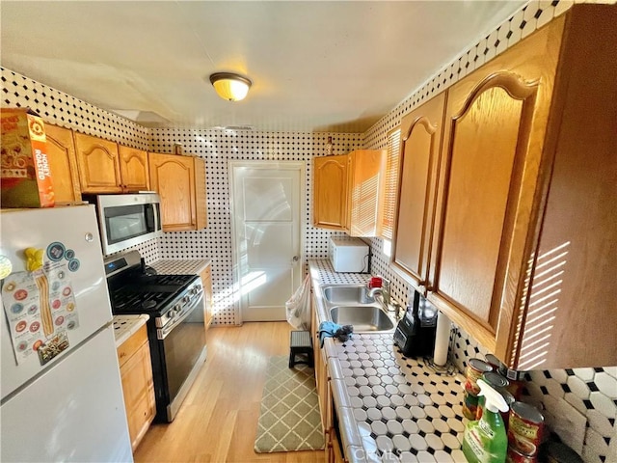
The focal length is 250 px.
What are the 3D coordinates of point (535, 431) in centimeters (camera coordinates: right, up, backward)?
(64, -56, -70)

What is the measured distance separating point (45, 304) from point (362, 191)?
190 cm

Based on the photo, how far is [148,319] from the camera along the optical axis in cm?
171

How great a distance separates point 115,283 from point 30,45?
62.2 inches

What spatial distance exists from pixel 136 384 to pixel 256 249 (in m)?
1.73

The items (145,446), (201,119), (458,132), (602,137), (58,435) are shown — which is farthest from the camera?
(201,119)

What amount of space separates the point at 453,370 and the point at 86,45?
230cm

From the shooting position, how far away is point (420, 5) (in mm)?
846

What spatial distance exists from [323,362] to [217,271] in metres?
1.94

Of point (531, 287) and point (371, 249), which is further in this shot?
point (371, 249)

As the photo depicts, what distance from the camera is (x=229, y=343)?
2.82 metres

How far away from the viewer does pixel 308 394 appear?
6.89 ft

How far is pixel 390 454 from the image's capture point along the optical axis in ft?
2.70

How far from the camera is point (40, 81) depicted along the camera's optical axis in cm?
153

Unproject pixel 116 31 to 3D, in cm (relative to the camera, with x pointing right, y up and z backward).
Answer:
(-79, 82, -102)

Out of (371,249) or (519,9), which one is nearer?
(519,9)

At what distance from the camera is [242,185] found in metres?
2.92

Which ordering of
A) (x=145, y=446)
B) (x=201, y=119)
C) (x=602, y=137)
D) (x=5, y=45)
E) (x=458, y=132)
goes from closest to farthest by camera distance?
1. (x=602, y=137)
2. (x=458, y=132)
3. (x=5, y=45)
4. (x=145, y=446)
5. (x=201, y=119)

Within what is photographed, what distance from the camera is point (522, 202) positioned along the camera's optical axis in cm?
54

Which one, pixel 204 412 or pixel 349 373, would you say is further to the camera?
pixel 204 412

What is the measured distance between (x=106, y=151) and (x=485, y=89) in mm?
2271

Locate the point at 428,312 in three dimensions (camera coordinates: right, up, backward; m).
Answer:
(0.63, -0.42, -1.30)

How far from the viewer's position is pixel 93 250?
1.06m
